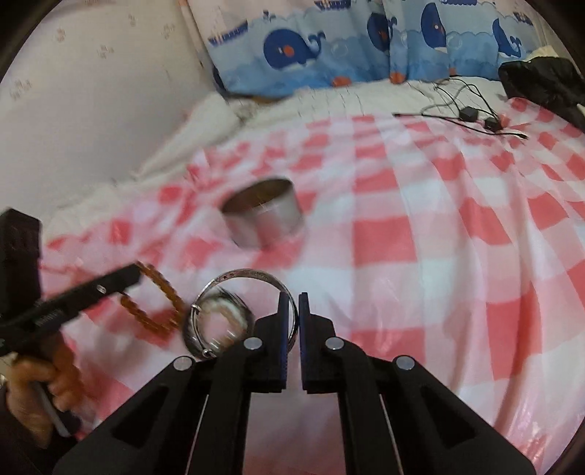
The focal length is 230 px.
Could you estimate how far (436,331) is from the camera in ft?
0.409

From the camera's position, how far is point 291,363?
144 millimetres

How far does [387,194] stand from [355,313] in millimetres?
147

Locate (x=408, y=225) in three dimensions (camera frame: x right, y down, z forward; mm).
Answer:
(110, -19, 195)

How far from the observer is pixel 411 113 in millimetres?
478

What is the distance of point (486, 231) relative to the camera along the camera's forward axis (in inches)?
5.72

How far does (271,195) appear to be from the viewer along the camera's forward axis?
31.8 centimetres

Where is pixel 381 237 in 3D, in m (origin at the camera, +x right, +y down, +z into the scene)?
(0.083, -0.007, 0.198)

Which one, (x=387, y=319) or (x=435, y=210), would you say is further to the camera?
(x=435, y=210)

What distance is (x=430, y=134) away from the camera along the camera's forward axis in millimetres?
336

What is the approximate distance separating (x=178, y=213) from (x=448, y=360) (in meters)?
0.430

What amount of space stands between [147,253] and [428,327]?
40.4 cm

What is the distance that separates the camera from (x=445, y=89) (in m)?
0.492

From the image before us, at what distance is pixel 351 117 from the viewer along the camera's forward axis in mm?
492

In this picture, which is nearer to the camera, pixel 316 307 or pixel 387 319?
pixel 387 319

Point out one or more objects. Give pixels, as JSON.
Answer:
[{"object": "silver bangle", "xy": [234, 314]}]

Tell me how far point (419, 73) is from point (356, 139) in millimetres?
584

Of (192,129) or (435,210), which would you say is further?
(192,129)
